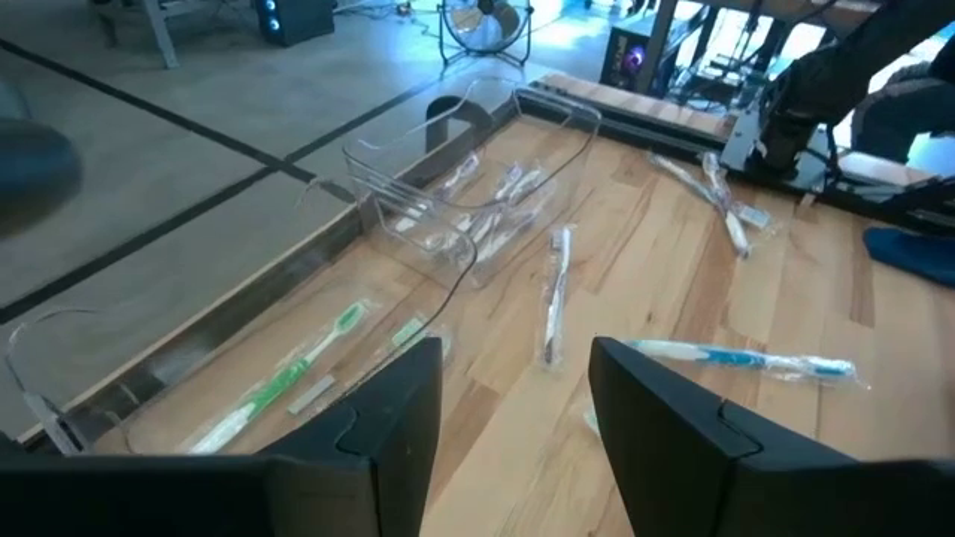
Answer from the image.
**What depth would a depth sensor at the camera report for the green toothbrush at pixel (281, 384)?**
About 37.0 cm

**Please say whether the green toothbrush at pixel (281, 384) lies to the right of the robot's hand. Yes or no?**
No

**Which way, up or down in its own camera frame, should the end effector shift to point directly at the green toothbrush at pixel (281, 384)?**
Down

